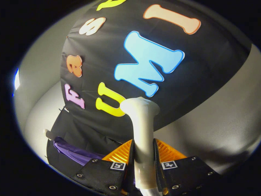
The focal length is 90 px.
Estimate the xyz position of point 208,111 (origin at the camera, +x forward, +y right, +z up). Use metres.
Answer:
(0.137, 0.168, -0.032)

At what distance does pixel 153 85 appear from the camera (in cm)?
48.8

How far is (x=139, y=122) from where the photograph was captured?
0.133m

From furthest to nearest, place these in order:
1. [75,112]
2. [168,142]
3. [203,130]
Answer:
[75,112] → [168,142] → [203,130]

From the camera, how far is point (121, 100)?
63.9 cm

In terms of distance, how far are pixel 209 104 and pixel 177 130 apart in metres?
0.119

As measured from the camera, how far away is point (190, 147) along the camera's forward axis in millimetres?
137

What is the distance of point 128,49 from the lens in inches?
15.90

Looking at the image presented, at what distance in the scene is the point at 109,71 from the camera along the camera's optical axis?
53.3 centimetres

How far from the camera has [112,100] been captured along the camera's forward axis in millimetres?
671

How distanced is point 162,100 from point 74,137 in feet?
4.021

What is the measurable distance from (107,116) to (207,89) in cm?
81.2

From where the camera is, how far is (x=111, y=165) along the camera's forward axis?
0.196ft

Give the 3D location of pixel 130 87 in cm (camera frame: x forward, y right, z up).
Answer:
(54.9, -0.2, 7.6)

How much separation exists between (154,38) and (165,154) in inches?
18.74

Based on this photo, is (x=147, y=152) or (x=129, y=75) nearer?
(x=147, y=152)

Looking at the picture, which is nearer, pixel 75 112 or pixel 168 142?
pixel 168 142
